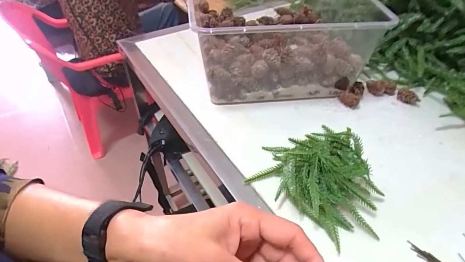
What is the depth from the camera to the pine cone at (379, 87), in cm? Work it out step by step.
Opposite edges: (366, 87), (396, 86)
Real size parallel to the image plane: about 5.4 cm
Apparent size = sqrt((396 - 366)^2 + (87 - 86)^2) = 30 px
Focal length: about 290 px
Depth = focal length * real size / apparent size = 290 * 5.4 / 30 = 52.2 cm
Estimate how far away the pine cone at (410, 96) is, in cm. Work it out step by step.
Opposite edges: (398, 90), (419, 101)
Real size parallel to the image plane: about 4.2 cm
Apparent size = sqrt((419 - 398)^2 + (101 - 90)^2) = 24 px
Depth = focal length * real size / apparent size = 290 * 4.2 / 24 = 50.8 cm
